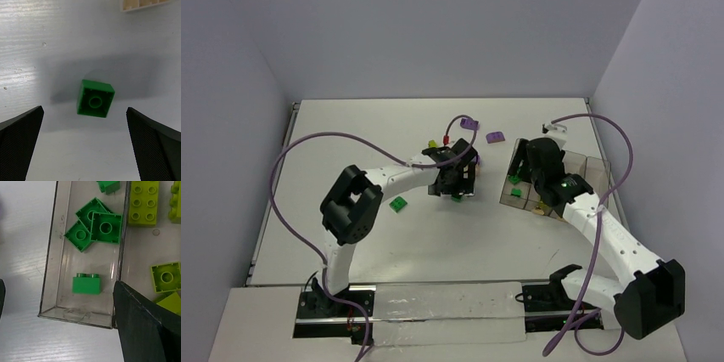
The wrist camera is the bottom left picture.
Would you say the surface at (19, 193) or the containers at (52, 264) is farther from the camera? surface at (19, 193)
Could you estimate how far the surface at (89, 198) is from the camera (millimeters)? 319
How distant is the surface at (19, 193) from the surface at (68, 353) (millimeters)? 227
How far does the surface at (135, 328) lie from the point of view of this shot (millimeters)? 104
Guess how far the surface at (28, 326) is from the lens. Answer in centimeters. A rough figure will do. 32
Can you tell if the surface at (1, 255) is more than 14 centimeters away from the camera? Yes
